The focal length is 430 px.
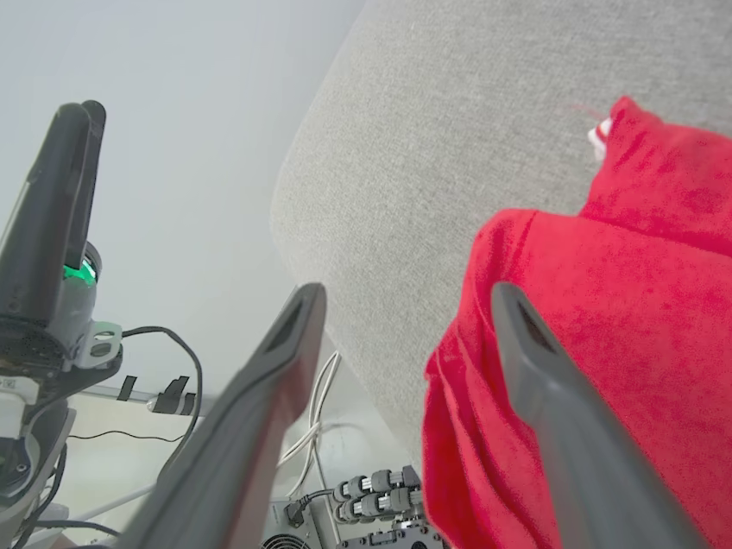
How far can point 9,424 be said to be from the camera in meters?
0.17

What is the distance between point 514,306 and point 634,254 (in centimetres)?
6.0

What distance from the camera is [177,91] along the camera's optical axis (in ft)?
1.83

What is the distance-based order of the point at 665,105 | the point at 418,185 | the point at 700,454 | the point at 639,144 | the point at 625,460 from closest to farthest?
the point at 625,460 → the point at 700,454 → the point at 639,144 → the point at 665,105 → the point at 418,185

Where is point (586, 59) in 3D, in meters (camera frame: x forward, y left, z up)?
(0.191, -0.105, 0.103)

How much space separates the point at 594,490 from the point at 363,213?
267 millimetres

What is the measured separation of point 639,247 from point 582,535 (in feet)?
0.31

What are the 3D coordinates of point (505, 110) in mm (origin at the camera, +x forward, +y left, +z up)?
(223, -76, 89)

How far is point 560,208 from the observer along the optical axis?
0.18 metres

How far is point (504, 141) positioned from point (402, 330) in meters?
0.12

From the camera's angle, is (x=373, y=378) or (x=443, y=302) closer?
(x=443, y=302)

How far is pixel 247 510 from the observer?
0.07 metres

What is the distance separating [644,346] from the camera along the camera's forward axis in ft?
0.39

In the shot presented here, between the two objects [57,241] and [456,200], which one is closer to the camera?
[57,241]

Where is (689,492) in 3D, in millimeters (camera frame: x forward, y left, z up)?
(104, -87, -59)

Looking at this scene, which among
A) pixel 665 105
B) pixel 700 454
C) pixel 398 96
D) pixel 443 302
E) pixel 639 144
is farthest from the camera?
pixel 398 96

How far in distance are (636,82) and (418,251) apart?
0.447 feet

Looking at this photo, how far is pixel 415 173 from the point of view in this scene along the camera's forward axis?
10.72 inches

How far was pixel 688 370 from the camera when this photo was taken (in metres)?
0.11

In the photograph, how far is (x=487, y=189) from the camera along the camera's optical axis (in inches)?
8.57

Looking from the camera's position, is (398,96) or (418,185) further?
(398,96)

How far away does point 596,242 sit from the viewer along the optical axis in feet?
0.44

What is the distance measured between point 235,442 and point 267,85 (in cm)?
58.8
